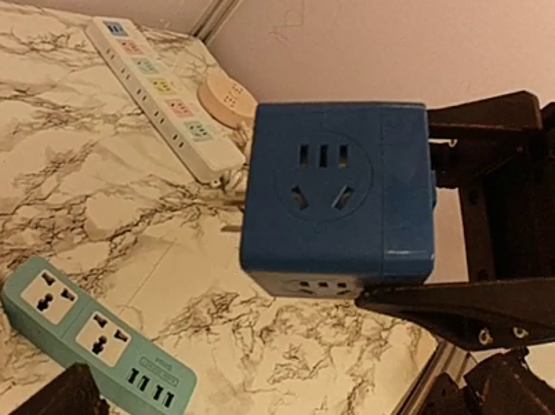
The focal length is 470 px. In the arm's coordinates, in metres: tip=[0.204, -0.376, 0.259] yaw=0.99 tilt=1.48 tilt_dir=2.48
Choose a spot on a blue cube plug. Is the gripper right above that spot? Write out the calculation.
Blue cube plug: pixel (341, 182)
Spot straight below the gripper: below the picture
Gap right in the picture ~ 0.005 m
Gap up in the picture ~ 0.064 m
Picture right, in the arm's axes = (cos(yaw), sin(yaw)) = (cos(0.99), sin(0.99)) = (0.549, 0.836)
Picture up, in the arm's axes = (-sin(yaw), cos(yaw)) = (-0.836, 0.549)
Move = gap right * picture right + gap up * picture up = 0.005 * (0.549, 0.836) + 0.064 * (-0.836, 0.549) = (-0.051, 0.039) m
Target = tip + move = (0.204, -0.376) + (-0.051, 0.039) = (0.153, -0.337) m
Distance to move = sqrt((-0.051)**2 + 0.039**2) = 0.064 m
Lined up (within 0.02 m)? 0.064 >= 0.02, so no
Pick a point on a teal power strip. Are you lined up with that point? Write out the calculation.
Teal power strip: pixel (50, 310)
Spot straight below the gripper: below the picture
Gap right in the picture ~ -0.040 m
Gap up in the picture ~ 0.135 m
Picture right, in the arm's axes = (cos(yaw), sin(yaw)) = (cos(0.99), sin(0.99)) = (0.549, 0.836)
Picture up, in the arm's axes = (-sin(yaw), cos(yaw)) = (-0.836, 0.549)
Move = gap right * picture right + gap up * picture up = -0.040 * (0.549, 0.836) + 0.135 * (-0.836, 0.549) = (-0.135, 0.041) m
Target = tip + move = (0.204, -0.376) + (-0.135, 0.041) = (0.069, -0.335) m
Distance to move = sqrt((-0.135)**2 + 0.041**2) = 0.141 m
Lined up (within 0.02 m)? 0.141 >= 0.02, so no
